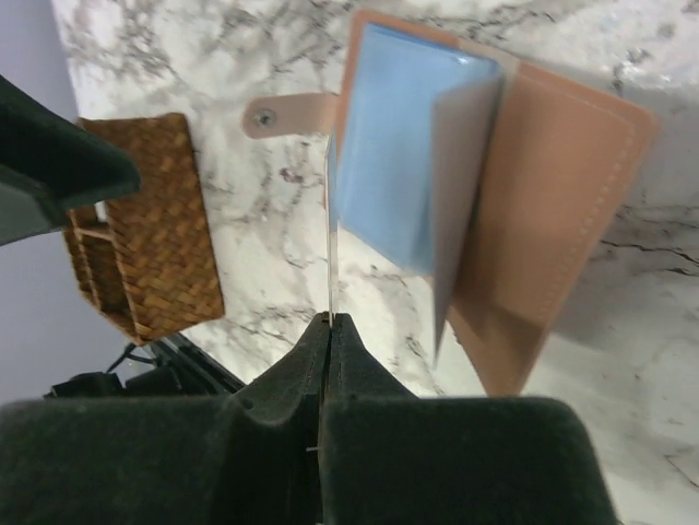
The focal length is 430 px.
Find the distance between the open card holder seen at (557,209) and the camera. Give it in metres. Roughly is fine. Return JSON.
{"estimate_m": 0.13}
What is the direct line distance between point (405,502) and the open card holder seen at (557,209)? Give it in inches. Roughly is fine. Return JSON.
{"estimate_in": 5}
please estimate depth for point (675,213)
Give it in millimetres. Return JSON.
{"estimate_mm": 132}
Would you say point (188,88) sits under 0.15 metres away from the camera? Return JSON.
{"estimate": false}
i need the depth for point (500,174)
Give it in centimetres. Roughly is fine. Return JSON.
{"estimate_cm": 15}
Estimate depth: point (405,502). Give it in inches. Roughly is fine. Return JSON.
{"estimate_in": 1}
